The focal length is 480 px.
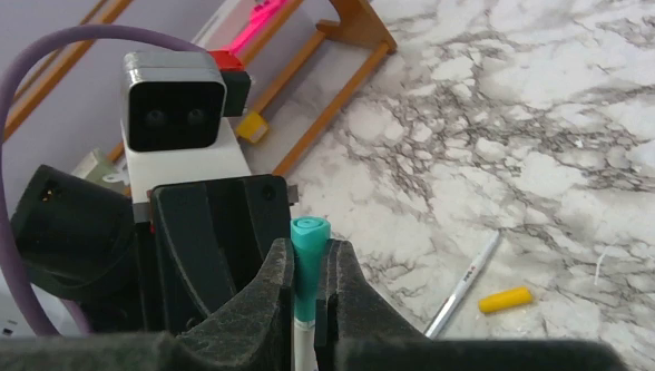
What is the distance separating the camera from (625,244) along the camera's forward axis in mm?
350

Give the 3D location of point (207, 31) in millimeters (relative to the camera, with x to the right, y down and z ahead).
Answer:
(-153, -196, 620)

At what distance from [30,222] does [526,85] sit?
17.77 inches

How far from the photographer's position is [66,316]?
11.83 inches

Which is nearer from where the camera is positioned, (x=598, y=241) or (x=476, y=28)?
(x=598, y=241)

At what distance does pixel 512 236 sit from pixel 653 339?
128 millimetres

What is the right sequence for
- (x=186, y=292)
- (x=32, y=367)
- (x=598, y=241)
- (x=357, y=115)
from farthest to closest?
(x=357, y=115) → (x=598, y=241) → (x=186, y=292) → (x=32, y=367)

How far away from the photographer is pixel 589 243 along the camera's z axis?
36.7 centimetres

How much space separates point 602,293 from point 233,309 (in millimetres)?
336

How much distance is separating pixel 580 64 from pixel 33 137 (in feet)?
2.187

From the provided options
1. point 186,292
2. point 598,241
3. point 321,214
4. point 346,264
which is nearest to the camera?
point 346,264

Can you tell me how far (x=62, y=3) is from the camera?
2.027 ft

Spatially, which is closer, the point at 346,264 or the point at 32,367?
the point at 32,367

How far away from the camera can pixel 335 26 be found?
73.2 cm

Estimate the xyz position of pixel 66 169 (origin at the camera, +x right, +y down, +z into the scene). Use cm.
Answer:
(-36.4, -2.2, 67.8)

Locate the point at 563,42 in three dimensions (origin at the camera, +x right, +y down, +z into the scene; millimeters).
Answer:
(247, -149, 499)

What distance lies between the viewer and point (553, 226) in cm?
39.2

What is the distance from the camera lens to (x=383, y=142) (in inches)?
22.86

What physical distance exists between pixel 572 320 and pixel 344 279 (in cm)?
30.3

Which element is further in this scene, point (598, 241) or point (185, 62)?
point (598, 241)

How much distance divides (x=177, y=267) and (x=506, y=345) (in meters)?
0.176

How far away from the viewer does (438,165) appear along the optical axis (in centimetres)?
50.6

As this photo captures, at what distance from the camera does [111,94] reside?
68.0 cm
